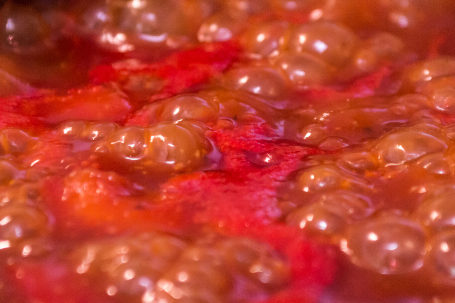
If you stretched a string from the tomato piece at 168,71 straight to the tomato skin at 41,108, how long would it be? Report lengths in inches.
0.8 inches
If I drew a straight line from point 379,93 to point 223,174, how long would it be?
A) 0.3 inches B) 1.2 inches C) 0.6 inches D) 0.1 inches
B
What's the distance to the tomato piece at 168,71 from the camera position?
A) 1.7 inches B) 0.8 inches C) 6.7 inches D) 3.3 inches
C
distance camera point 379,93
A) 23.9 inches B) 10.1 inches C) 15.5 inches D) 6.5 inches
D
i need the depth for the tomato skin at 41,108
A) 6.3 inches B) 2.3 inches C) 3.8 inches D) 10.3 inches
A
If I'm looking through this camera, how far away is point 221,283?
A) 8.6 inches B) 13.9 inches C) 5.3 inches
C
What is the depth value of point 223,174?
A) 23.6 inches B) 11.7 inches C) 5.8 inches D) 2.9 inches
C
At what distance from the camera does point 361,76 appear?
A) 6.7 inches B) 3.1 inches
A
